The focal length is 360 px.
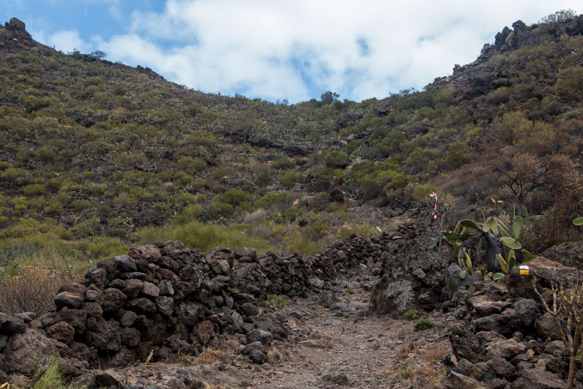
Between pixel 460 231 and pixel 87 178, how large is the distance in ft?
77.5

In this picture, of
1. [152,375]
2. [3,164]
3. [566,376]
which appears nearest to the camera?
[566,376]

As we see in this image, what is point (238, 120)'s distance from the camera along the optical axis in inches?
1471

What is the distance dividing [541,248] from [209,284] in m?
5.29

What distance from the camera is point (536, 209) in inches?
320

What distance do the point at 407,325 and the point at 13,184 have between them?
24180mm

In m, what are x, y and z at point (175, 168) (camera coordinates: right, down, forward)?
(-8.48, -1.91, 26.44)

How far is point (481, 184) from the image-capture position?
13664 mm

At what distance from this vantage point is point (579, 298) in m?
2.32

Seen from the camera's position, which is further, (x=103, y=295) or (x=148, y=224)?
(x=148, y=224)

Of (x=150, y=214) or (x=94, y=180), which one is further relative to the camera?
(x=94, y=180)

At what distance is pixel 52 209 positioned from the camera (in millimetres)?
18781

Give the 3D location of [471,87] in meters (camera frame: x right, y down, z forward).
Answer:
(16.24, -9.60, 32.62)

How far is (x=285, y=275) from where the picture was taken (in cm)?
838

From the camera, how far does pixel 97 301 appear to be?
3.69 m

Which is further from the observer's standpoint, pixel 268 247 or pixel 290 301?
pixel 268 247

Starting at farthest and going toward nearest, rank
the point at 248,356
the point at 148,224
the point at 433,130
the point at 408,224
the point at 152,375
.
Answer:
1. the point at 433,130
2. the point at 148,224
3. the point at 408,224
4. the point at 248,356
5. the point at 152,375

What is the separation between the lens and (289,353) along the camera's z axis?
494 cm

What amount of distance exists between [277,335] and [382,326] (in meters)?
1.89

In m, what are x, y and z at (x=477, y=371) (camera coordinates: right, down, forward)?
(1.47, 1.40, 2.86)

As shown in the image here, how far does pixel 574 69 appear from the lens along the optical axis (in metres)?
22.9

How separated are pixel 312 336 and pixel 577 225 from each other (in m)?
4.44

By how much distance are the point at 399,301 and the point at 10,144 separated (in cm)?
2896
